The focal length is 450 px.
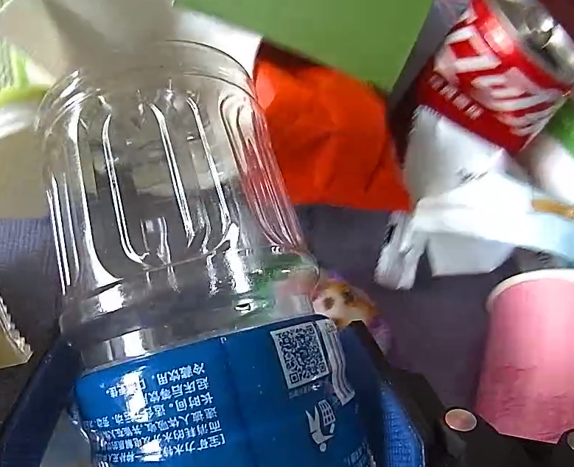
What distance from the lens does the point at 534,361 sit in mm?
138

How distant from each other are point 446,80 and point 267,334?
0.137 meters

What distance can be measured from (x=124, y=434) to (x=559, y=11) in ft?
2.879

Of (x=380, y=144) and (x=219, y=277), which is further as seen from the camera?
(x=380, y=144)

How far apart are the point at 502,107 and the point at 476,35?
0.031 metres

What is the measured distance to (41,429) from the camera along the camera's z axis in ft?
0.258

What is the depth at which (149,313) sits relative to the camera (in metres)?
0.088

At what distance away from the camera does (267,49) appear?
167 mm

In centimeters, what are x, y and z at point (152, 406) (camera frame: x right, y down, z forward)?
(-2.4, 3.3, 7.9)

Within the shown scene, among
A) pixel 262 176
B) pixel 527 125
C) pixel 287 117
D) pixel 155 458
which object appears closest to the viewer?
pixel 155 458

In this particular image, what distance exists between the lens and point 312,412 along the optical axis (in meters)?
0.085

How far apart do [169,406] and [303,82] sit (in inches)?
4.63

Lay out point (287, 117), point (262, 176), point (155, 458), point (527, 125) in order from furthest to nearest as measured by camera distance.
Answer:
1. point (527, 125)
2. point (287, 117)
3. point (262, 176)
4. point (155, 458)

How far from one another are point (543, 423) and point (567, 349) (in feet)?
0.087

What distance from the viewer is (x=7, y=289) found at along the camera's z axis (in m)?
0.140

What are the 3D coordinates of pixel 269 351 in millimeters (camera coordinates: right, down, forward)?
(-3, 23, 85)

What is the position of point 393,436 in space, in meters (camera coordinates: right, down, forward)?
(0.024, 0.042, 0.086)

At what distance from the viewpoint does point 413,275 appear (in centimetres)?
18.1

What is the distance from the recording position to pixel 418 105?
0.183m

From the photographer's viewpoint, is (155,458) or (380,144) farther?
(380,144)

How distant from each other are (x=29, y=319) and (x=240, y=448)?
0.336 feet

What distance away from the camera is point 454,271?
166 mm

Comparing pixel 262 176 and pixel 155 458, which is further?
pixel 262 176
